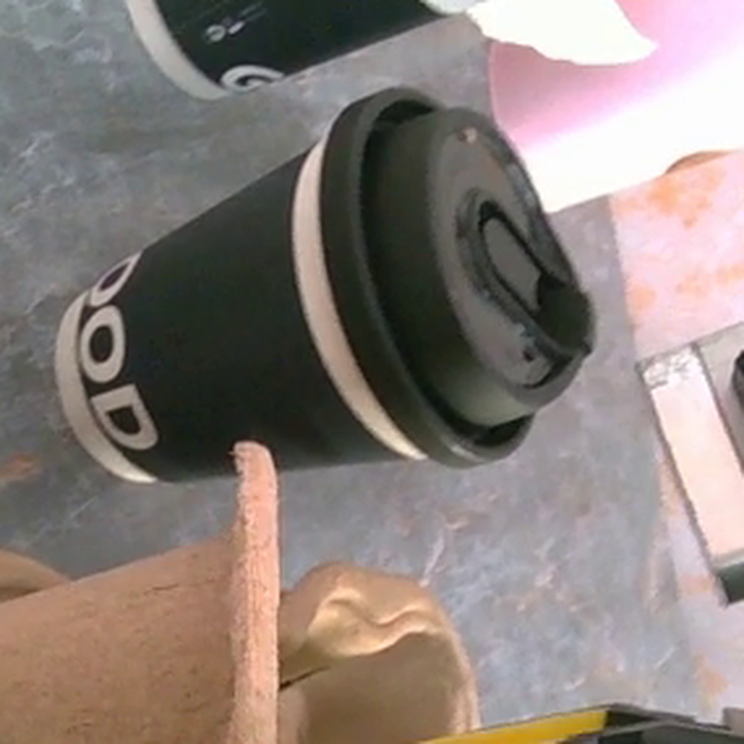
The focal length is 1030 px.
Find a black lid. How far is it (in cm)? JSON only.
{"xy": [481, 293], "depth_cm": 22.2}
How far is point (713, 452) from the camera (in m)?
0.151
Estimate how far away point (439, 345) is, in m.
0.212
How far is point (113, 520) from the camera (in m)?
0.294
